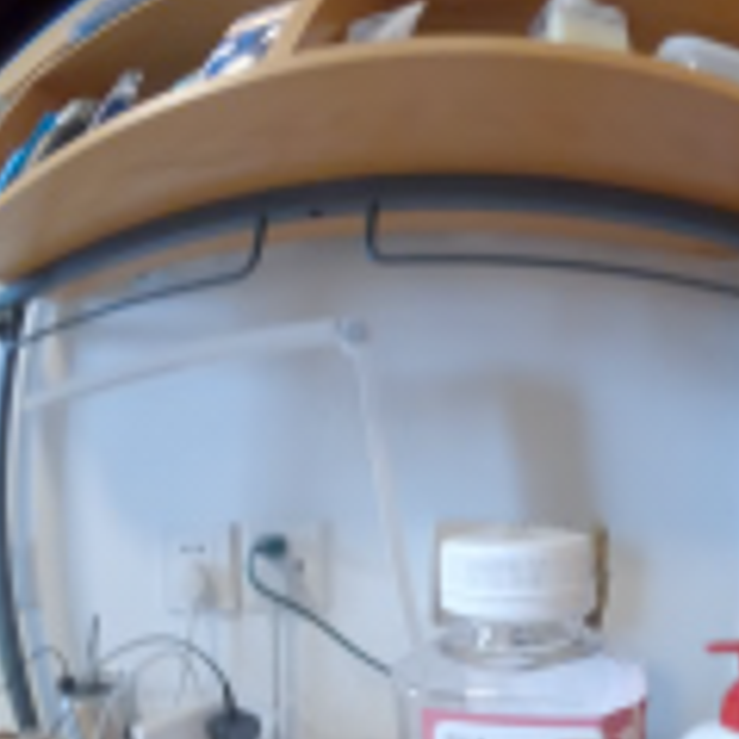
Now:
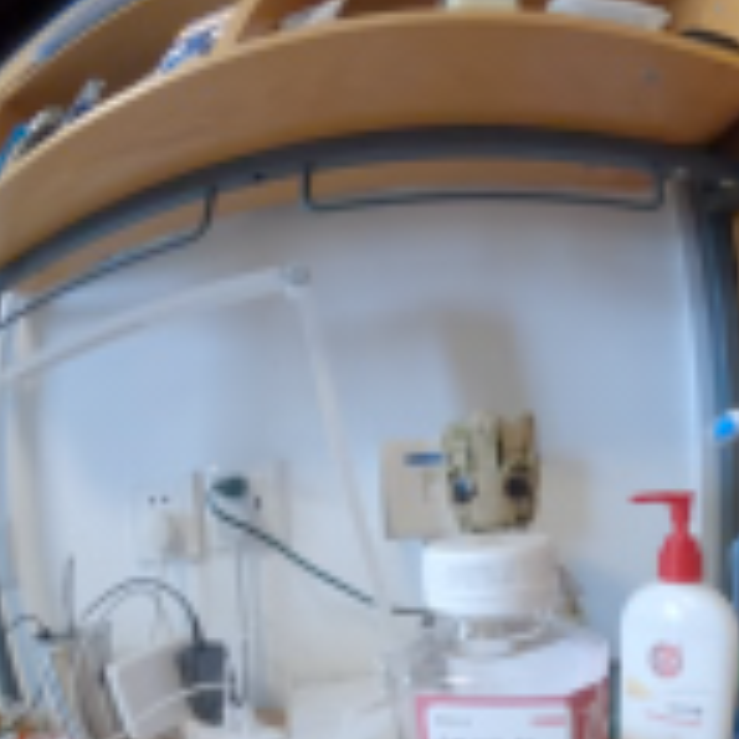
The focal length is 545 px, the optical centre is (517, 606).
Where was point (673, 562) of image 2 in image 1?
[737, 710]
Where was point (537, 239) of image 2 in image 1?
[612, 307]
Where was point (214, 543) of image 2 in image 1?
[250, 601]
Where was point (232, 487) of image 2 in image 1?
[273, 547]
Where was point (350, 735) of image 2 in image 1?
out of view
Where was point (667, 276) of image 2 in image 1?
out of view
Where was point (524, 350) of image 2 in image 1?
[590, 431]
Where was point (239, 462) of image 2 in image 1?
[280, 520]
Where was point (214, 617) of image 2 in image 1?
[246, 682]
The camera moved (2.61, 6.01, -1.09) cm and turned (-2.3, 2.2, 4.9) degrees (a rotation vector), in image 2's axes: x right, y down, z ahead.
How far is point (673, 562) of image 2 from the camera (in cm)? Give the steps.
Match in image 1: (737, 710)
Lens distortion: too large to triangulate
Depth ~ 29.6 cm
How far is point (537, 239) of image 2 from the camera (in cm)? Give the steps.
Match in image 1: (612, 307)
Lens distortion: too large to triangulate
Depth ~ 44.0 cm
